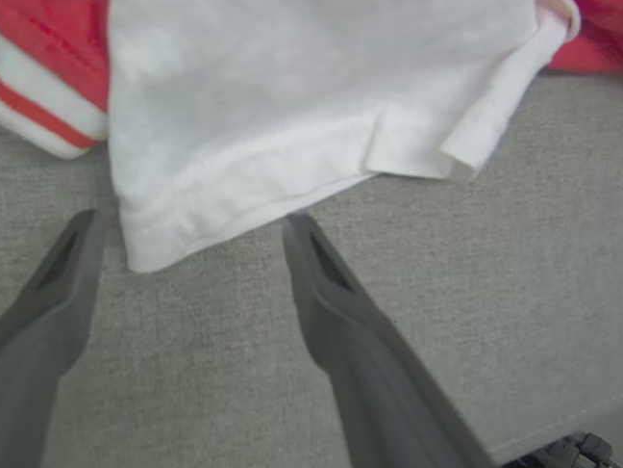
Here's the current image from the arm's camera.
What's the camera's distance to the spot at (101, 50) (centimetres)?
9.9

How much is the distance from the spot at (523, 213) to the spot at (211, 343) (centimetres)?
12.0

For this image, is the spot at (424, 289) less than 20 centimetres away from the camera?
yes

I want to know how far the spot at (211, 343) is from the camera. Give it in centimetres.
13.0

